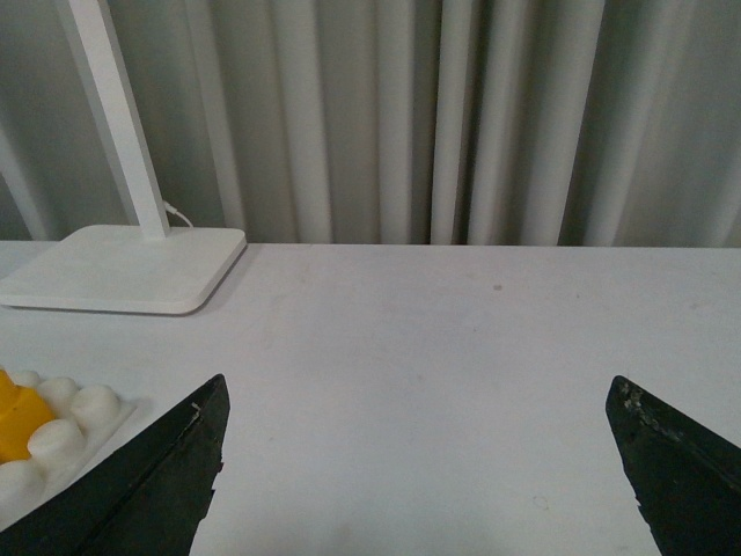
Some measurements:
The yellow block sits two hundred seventy millimetres from the gripper's fingertips.
